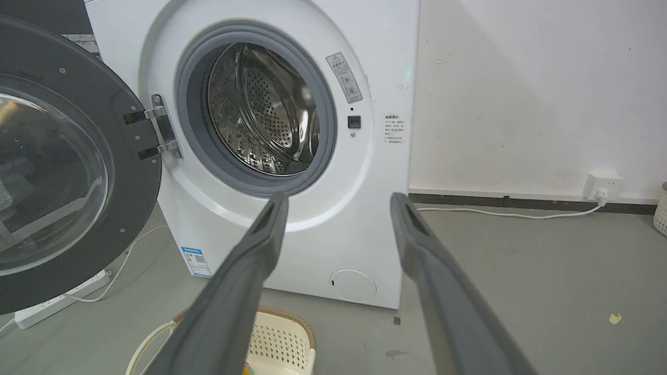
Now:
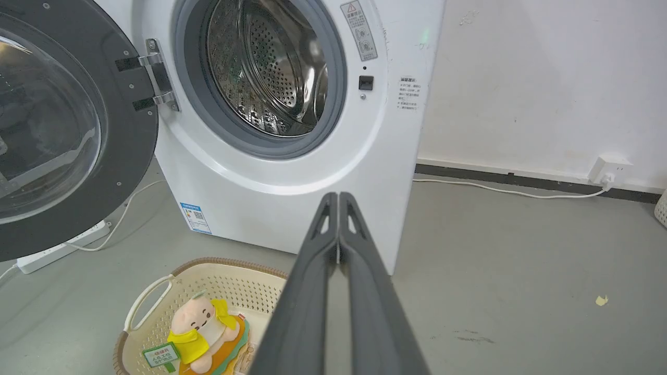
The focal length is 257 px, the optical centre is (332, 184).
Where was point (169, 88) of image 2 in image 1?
[172, 137]
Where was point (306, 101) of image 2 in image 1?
[302, 141]
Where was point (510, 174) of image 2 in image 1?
[506, 197]
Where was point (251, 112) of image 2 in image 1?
[250, 155]
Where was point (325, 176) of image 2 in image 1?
[323, 211]
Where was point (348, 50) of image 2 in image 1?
[336, 94]
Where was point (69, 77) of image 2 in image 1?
[80, 132]
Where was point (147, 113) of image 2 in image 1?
[151, 161]
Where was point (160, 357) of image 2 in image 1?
out of view
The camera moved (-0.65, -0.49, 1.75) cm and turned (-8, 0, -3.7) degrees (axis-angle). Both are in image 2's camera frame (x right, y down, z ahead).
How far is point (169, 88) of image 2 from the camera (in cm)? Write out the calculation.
Same point in image 1: (172, 137)
Lens distortion: small
Corrected for the turn = (172, 137) rotated by (8, 0, 3.7) degrees = (170, 88)
Disparity in x = 170 − 169 = 1 px, too small to triangulate
Depth by eye ≈ 51.7 cm
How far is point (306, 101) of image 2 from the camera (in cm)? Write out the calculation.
Same point in image 1: (302, 141)
Lens distortion: small
Corrected for the turn = (302, 141) rotated by (8, 0, 3.7) degrees = (305, 101)
Disparity in x = 305 − 306 = -1 px, too small to triangulate
Depth by eye ≈ 84.6 cm
